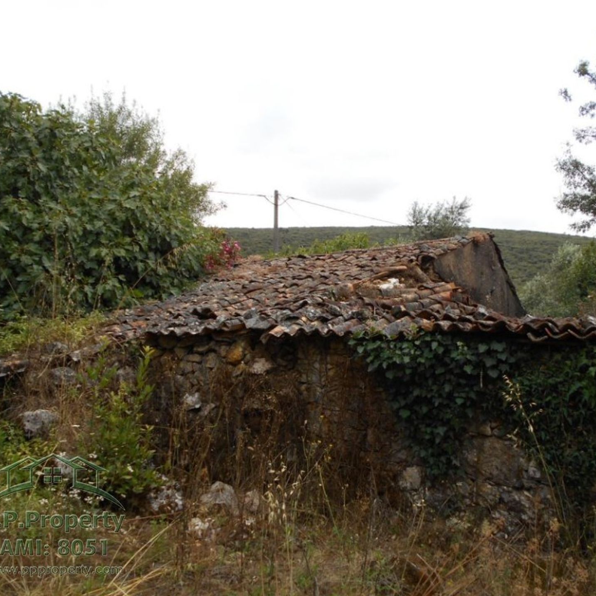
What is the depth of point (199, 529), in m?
3.867
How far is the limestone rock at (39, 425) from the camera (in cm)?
560.2
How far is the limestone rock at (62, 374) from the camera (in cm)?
626.6
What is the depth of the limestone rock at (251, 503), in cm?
420.3
